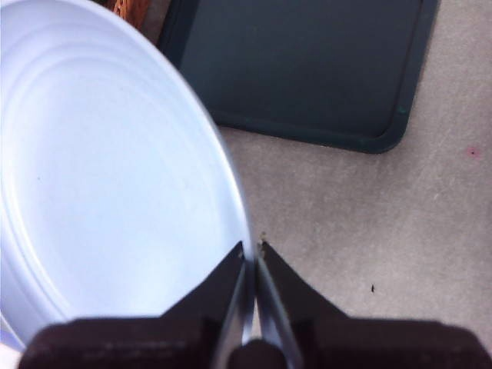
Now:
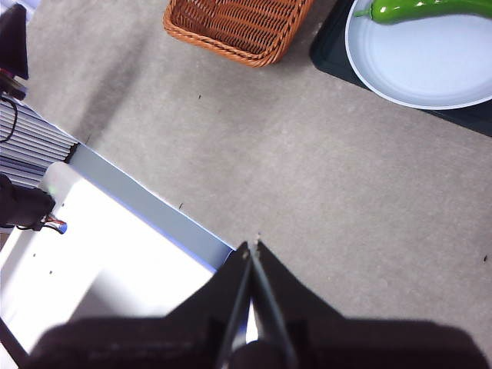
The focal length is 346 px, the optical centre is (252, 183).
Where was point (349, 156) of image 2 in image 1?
hidden
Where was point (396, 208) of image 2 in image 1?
hidden
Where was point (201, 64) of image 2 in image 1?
hidden
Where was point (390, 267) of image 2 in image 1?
hidden
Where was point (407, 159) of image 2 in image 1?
[268, 193]
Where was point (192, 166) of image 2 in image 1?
hidden
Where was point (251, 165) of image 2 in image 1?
hidden
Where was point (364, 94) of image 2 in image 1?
hidden
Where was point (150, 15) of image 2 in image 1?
out of view
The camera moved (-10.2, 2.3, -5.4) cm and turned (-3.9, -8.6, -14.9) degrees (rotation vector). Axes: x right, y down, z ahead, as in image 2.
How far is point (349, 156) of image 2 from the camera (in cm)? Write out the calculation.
Same point in image 1: hidden, so can't triangulate
Depth ≈ 39.4 cm
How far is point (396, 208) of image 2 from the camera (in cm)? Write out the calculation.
Same point in image 1: hidden, so can't triangulate
Depth ≈ 36.3 cm
